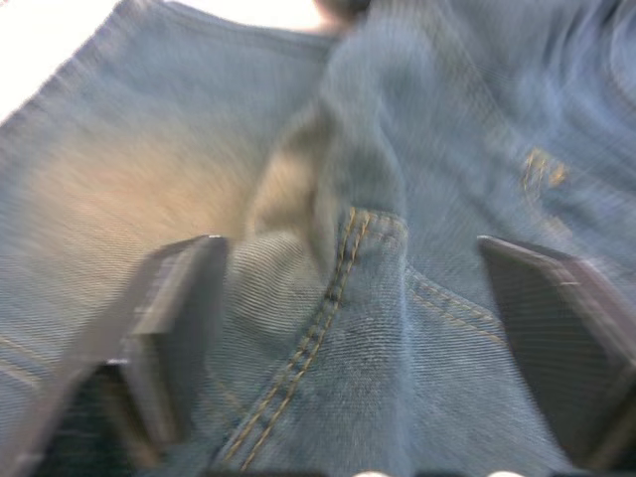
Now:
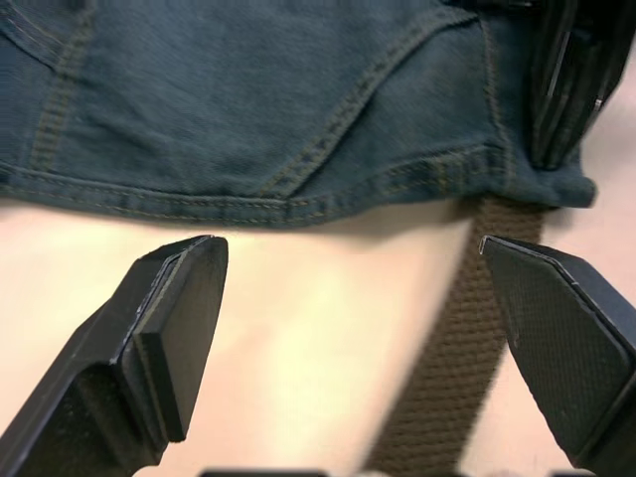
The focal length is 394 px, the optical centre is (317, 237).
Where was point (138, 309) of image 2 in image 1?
on the gripper
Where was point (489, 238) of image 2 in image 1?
on the gripper
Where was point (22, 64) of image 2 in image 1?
hidden
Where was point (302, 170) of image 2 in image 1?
out of view
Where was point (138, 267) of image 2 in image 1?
on the gripper
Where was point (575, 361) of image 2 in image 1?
on the gripper
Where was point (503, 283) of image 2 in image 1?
on the gripper
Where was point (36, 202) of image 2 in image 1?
out of view
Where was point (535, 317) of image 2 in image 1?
on the gripper
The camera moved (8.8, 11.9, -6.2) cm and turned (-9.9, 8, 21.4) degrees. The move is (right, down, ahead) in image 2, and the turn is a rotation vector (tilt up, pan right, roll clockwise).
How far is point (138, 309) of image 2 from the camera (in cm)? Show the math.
Match in image 1: it moves with the camera, so can't triangulate
Depth: about 6.2 cm
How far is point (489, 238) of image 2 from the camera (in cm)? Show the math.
Match in image 1: it moves with the camera, so can't triangulate
Depth: about 10.1 cm
